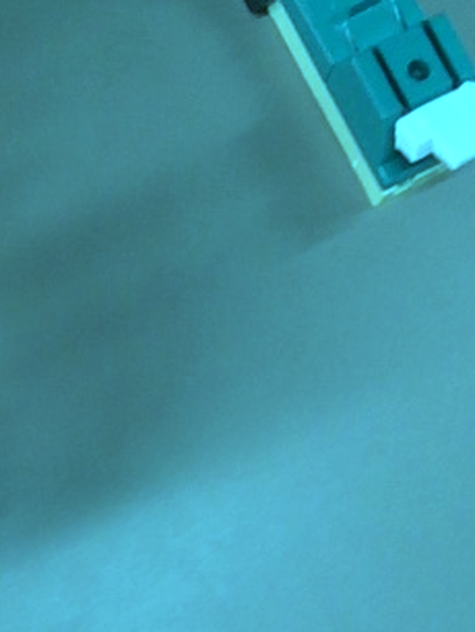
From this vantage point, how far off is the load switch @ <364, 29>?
About 347 mm
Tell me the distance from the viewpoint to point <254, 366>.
About 346 mm
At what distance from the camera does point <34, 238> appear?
About 351 mm
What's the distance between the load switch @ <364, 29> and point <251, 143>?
About 62 mm
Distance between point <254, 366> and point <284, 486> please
About 53 mm
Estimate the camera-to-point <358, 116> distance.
About 342 mm
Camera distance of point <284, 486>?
About 337 mm
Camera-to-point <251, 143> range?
About 367 mm
